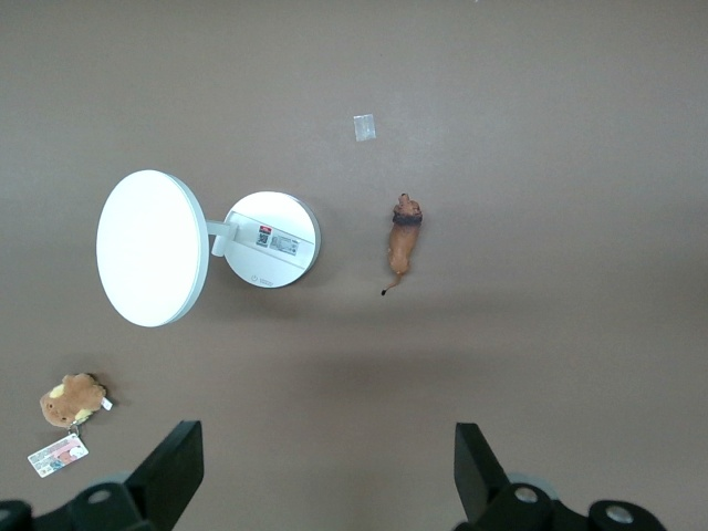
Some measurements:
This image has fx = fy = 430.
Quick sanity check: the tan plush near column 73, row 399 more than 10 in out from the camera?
yes
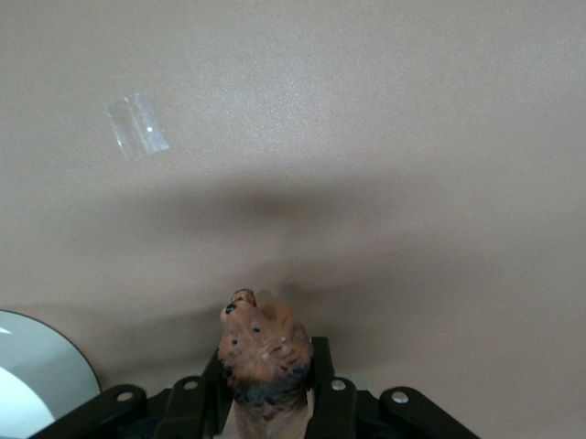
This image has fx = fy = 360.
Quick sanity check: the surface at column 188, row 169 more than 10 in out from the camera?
no
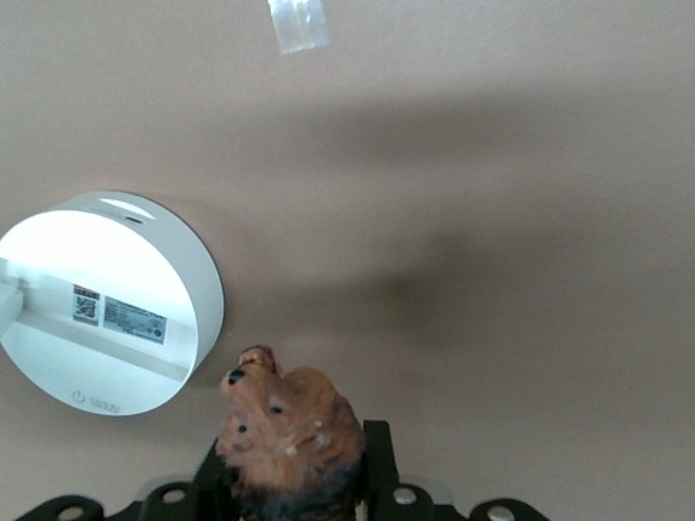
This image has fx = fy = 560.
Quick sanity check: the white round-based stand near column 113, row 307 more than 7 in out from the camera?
yes
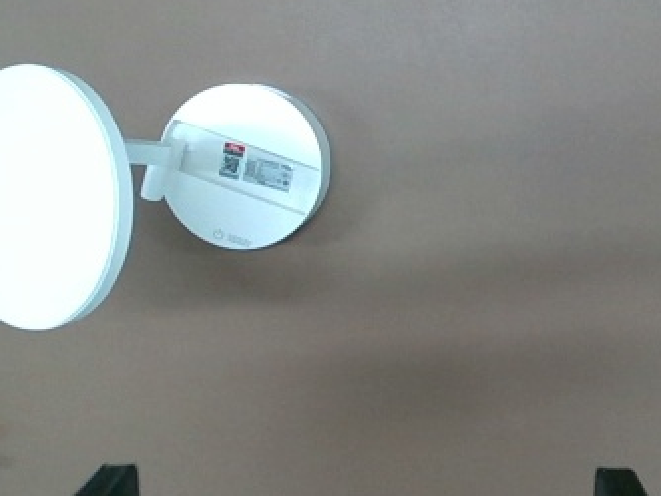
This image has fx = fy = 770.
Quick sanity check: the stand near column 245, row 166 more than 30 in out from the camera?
no
